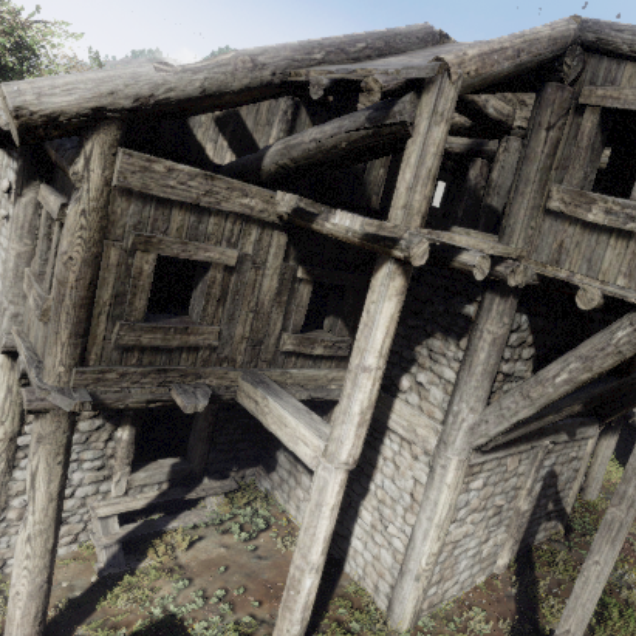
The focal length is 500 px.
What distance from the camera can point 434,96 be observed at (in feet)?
16.9

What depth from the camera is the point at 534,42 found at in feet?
18.6

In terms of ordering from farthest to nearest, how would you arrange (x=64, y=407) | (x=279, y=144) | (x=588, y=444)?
(x=588, y=444) → (x=279, y=144) → (x=64, y=407)

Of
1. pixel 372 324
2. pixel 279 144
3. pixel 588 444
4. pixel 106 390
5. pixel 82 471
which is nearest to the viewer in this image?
pixel 372 324

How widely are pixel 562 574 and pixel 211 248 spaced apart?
9.04 metres

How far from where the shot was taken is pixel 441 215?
16.4 meters

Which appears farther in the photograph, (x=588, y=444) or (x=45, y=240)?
(x=588, y=444)

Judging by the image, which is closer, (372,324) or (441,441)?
(372,324)

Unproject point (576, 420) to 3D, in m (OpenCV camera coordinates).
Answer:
(5.22, 2.05, 9.26)

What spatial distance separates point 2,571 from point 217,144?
897 centimetres

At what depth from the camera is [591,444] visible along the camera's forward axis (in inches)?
398

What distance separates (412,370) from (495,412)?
5.39ft

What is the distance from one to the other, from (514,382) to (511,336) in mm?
897

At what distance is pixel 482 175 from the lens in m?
12.7

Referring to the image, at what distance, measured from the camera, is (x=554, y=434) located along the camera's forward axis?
8.77m

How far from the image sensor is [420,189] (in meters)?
5.33

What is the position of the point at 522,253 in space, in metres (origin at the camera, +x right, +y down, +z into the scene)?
(2.81, -0.88, 6.53)

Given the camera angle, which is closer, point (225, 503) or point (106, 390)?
point (106, 390)

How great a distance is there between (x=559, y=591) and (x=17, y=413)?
985 centimetres

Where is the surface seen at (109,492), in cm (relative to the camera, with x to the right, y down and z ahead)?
(-380, 328, 956)

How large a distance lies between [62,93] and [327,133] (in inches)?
109

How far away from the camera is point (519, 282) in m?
6.45

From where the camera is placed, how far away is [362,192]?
13844 millimetres
